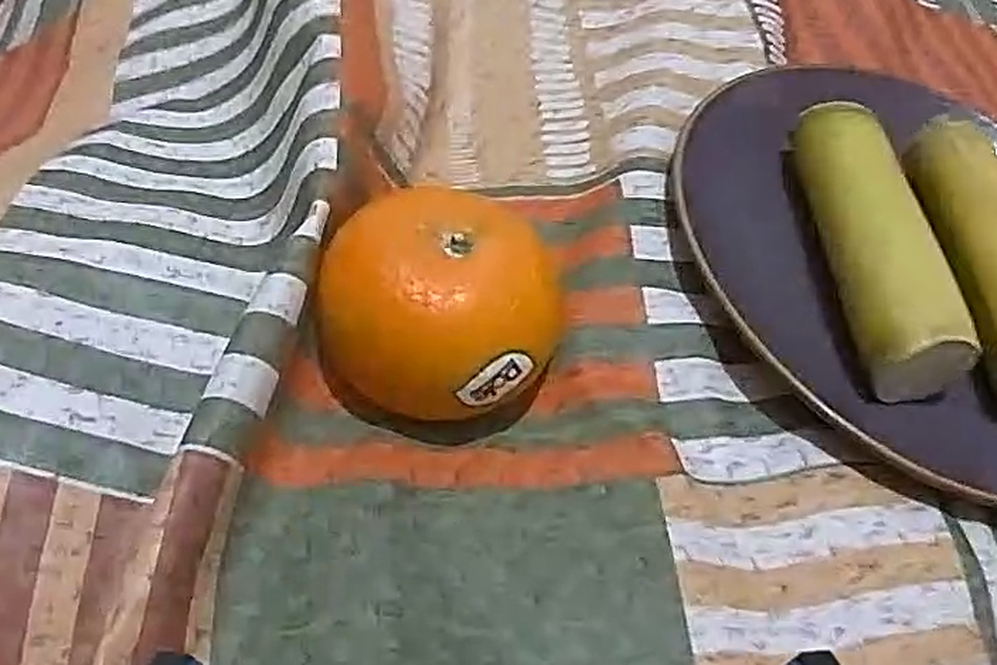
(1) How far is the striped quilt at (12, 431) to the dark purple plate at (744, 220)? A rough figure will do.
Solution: Best guess: 22 cm.
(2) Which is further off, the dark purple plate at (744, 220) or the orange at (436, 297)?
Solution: The dark purple plate, by depth.
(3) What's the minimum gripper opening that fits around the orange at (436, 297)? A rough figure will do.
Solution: The orange at (436, 297): about 6 cm.
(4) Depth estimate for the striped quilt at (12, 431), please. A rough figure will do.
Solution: 19 cm.
